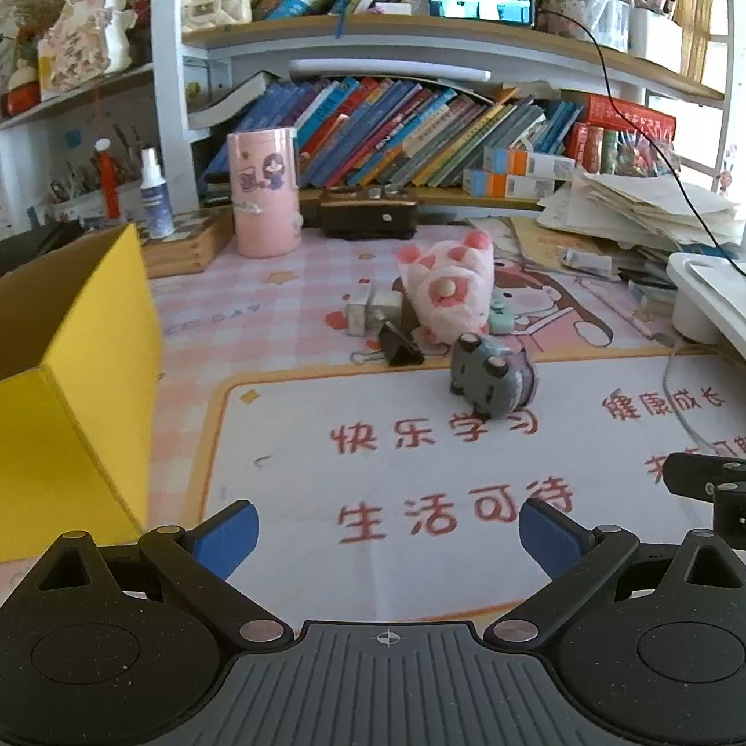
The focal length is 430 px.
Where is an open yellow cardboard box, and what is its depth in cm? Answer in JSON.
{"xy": [40, 418], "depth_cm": 13.6}
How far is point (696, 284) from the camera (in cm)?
33.1
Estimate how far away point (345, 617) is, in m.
0.18
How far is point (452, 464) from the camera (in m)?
0.25
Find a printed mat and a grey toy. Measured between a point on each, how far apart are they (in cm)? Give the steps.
Printed mat: at (447, 464), depth ≈ 25.2 cm
Grey toy: at (493, 380), depth ≈ 26.2 cm
Gap in the image plane ≈ 5.8 cm
Depth gap = 26.2 − 25.2 = 1.0 cm
Total distance = √(gap in the image plane² + depth gap²) = √(5.8² + 1.0²) = 5.9 cm
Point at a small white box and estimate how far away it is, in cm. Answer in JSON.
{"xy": [360, 309], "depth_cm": 34.2}
